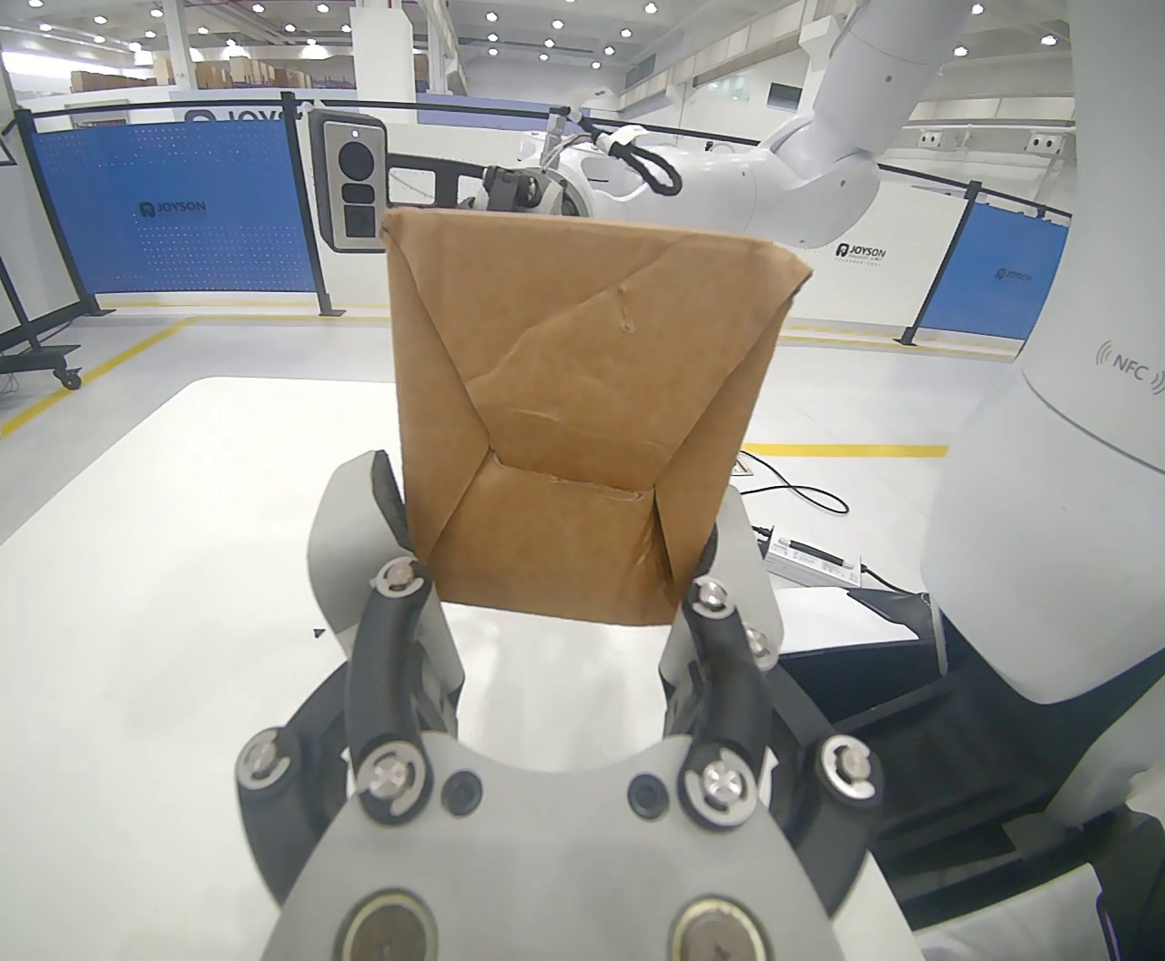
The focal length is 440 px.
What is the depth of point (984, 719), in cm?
49.0
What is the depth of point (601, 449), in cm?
9.4
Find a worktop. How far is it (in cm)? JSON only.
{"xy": [163, 566], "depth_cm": 32.2}
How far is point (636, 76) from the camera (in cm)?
517.9
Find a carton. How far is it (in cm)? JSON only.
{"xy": [582, 364], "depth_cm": 8.6}
